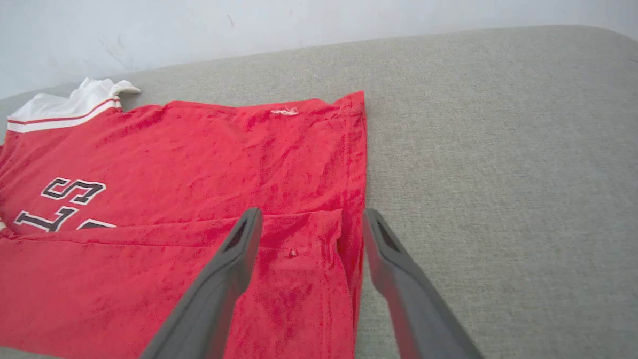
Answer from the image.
The direct distance between the garment near (213, 150) and the spot at (468, 283) works out to 22.1 cm.
Weighing the garment near (213, 150) against the spot at (468, 283) for camera distance, the nearer is the spot at (468, 283).
In this photo, of the spot at (354, 95) and the spot at (306, 82), the more distant one is the spot at (306, 82).
Of the spot at (57, 90) and the spot at (258, 155), the camera is farther from the spot at (57, 90).
